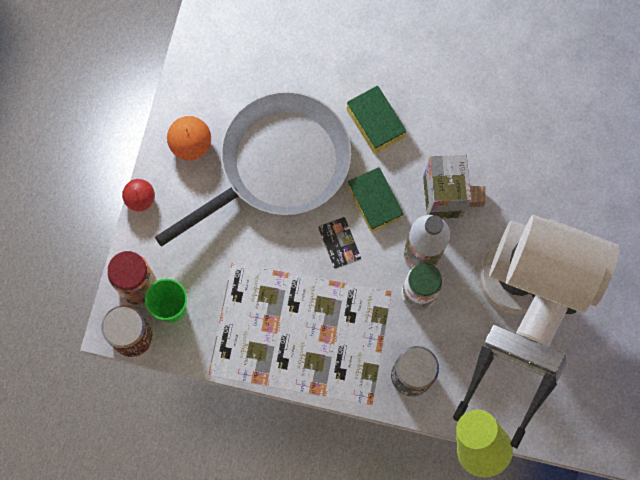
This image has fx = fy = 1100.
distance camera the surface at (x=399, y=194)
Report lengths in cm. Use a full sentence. The camera is separated from the surface at (x=399, y=194) by 206 cm.
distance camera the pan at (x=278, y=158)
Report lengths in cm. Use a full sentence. The camera is separated from the pan at (x=278, y=158) by 207 cm.
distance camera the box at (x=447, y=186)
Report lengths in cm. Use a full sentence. The camera is separated from the box at (x=447, y=186) by 194 cm.
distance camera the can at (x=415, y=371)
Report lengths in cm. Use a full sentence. The camera is separated from the can at (x=415, y=371) by 186 cm.
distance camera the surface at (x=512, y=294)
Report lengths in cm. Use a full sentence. The camera is separated from the surface at (x=512, y=294) by 197 cm.
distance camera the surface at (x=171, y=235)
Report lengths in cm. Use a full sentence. The camera is separated from the surface at (x=171, y=235) by 196 cm.
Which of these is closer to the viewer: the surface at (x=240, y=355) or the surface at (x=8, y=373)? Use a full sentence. Of the surface at (x=240, y=355) and the surface at (x=8, y=373), the shallower in depth is the surface at (x=240, y=355).
